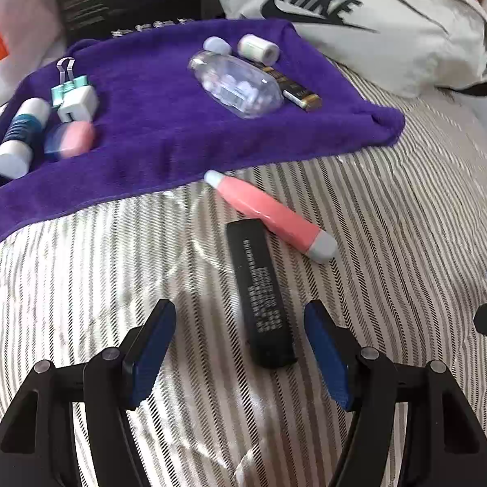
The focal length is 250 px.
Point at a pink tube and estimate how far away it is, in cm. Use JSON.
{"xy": [271, 216], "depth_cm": 13.8}
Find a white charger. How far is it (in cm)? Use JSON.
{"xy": [78, 105], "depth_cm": 15.1}
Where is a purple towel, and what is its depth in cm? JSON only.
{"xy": [161, 119], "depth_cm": 17.3}
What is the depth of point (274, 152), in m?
0.154
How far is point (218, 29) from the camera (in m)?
0.212
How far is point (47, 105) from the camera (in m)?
0.159
